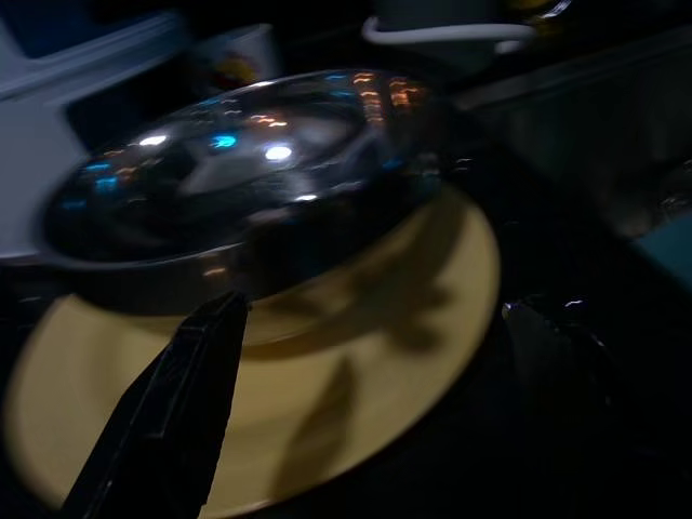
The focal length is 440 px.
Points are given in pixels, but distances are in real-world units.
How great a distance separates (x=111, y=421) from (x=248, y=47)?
15.69 inches

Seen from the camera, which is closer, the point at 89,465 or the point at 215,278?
the point at 89,465

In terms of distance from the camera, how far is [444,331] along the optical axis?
0.163m

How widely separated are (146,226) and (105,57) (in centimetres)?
15.4

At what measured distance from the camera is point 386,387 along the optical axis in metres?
0.150

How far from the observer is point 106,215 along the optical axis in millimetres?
194

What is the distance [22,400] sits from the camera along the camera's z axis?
0.572 feet

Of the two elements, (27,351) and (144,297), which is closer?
(144,297)

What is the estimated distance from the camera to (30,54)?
0.258 metres

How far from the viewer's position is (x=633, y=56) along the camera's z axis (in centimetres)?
44.0

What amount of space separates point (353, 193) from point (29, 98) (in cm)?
24.3

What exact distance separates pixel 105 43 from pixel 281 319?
0.241 m

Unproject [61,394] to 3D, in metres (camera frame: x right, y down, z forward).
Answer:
(-0.116, 0.057, 0.177)

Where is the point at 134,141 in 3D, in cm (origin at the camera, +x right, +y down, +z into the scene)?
(-10.9, -5.7, 22.3)

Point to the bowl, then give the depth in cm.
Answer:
(238, 184), 23.2 cm

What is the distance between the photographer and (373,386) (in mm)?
153

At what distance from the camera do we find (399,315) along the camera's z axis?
0.178m
